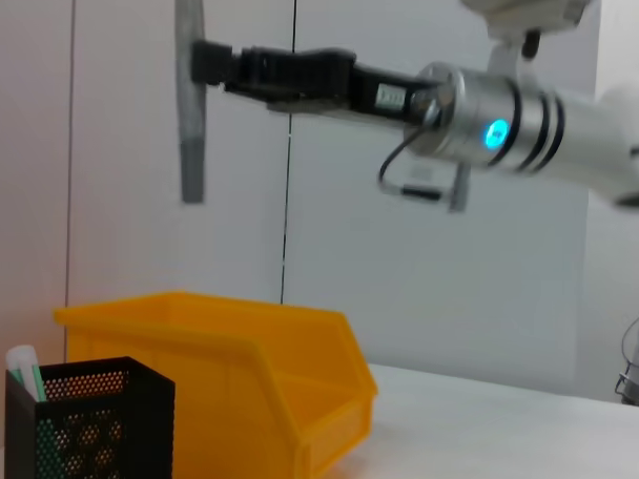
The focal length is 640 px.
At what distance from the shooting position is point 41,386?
1.181ft

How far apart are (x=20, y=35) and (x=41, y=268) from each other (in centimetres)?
19.2

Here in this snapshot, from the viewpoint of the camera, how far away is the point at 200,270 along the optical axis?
75.4 centimetres

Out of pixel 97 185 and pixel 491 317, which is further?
pixel 491 317

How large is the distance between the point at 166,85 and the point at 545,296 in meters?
0.512

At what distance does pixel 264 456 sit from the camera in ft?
1.367

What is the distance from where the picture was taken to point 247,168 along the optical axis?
2.736 ft

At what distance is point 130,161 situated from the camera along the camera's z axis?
0.639 m

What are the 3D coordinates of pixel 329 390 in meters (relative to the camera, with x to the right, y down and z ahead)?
(0.008, 0.125, 0.527)

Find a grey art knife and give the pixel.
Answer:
(191, 151)

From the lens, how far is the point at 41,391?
0.359m

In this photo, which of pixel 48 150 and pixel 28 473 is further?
pixel 48 150

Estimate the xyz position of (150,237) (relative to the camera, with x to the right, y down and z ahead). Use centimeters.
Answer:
(-17.7, -0.2, 67.2)

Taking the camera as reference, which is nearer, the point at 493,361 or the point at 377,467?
the point at 377,467

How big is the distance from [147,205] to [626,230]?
1.975 m

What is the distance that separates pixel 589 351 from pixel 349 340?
6.517ft

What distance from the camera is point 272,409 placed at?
0.410m

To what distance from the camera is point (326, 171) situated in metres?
0.903
